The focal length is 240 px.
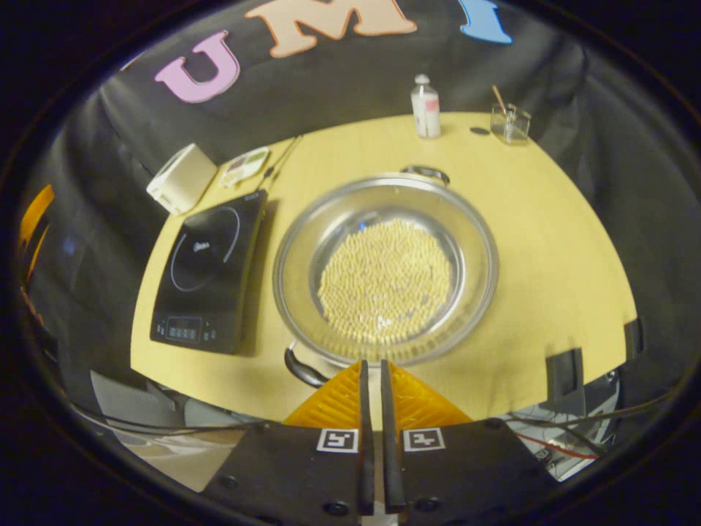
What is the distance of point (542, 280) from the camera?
0.26 m

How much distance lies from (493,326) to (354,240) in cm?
25.9

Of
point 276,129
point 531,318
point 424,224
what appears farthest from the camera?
point 276,129

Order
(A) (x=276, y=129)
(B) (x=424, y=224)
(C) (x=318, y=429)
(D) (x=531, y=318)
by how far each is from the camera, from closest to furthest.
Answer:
1. (C) (x=318, y=429)
2. (D) (x=531, y=318)
3. (B) (x=424, y=224)
4. (A) (x=276, y=129)

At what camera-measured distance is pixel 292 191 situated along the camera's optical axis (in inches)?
20.19

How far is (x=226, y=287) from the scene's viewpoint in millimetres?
347

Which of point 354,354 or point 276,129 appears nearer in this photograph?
point 354,354

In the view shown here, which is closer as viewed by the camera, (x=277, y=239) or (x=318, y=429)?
(x=318, y=429)

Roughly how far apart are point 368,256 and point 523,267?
0.25 m

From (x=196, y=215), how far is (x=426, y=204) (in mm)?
514

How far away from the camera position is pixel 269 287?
39.2 cm

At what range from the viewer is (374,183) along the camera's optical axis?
0.35 meters

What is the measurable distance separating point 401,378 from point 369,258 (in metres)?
0.26

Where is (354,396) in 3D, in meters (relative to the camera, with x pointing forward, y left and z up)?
(0.096, -0.001, -0.073)

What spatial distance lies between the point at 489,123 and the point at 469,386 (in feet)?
2.54

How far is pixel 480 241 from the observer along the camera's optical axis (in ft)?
0.82

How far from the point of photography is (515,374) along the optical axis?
21.4 cm

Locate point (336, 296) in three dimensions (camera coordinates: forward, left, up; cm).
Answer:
(34.2, 2.0, -5.7)

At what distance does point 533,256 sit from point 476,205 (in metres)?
0.14

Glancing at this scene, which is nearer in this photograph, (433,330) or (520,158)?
(433,330)

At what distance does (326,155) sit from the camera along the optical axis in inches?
22.07

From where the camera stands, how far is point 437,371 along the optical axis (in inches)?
9.93

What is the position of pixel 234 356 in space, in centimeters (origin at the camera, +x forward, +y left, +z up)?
(34.3, 20.7, -18.2)
